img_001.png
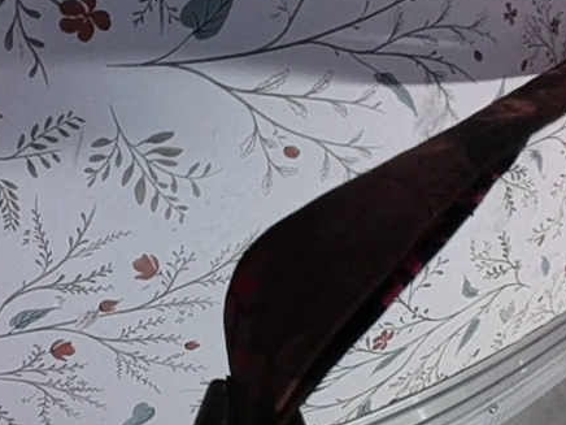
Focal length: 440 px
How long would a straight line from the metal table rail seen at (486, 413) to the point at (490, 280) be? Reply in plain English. Straight line: 18.6 cm.
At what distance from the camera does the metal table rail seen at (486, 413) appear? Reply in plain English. The depth is 38.9 cm.
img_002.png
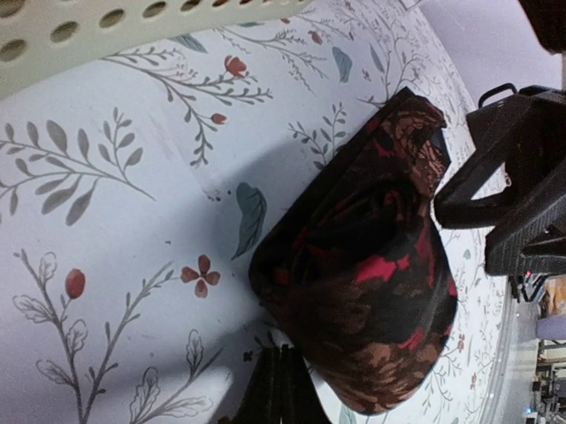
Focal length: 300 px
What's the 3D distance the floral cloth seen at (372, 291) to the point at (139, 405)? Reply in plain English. I'd say 7.2 cm.
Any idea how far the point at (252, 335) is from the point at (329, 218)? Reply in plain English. Just about 5.2 cm.
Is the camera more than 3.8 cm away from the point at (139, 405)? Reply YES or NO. YES.
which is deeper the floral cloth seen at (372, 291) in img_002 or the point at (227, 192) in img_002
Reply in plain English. Farther: the point at (227, 192) in img_002
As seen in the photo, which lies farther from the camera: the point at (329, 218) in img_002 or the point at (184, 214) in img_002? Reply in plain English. The more distant is the point at (329, 218) in img_002.
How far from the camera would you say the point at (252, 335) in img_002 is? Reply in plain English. 9.6 cm or so.
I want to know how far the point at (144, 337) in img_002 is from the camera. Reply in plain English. Around 7.4 cm.
